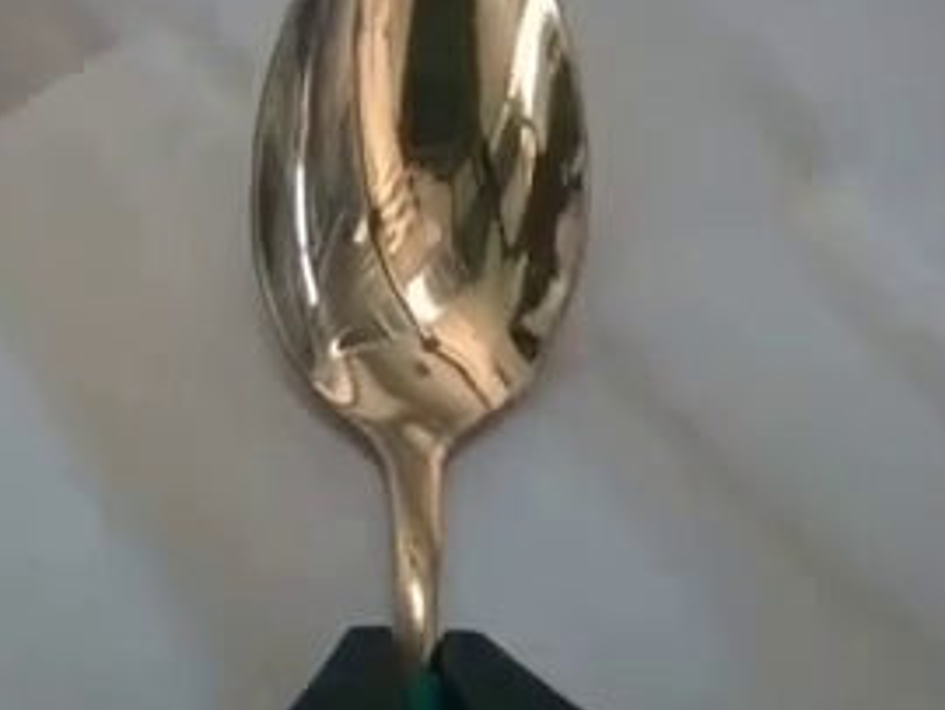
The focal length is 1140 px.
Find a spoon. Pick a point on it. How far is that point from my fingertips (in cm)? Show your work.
Where the fingertips would meet: pixel (420, 678), depth ≈ 10.9 cm
Spoon: pixel (421, 134), depth ≈ 9.8 cm
Ahead = object depth - fingertip depth = 9.8 - 10.9 = -1.1 cm
Right of the fingertips ≈ -0.1 cm
Down from the fingertips ≈ -4.9 cm
Total distance = √(ahead² + right² + down²) = √((-1.1)² + (-0.1)² + (-4.9)²) = 5.0 cm
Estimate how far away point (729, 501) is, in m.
0.102
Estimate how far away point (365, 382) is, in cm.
9.9
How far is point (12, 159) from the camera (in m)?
0.119
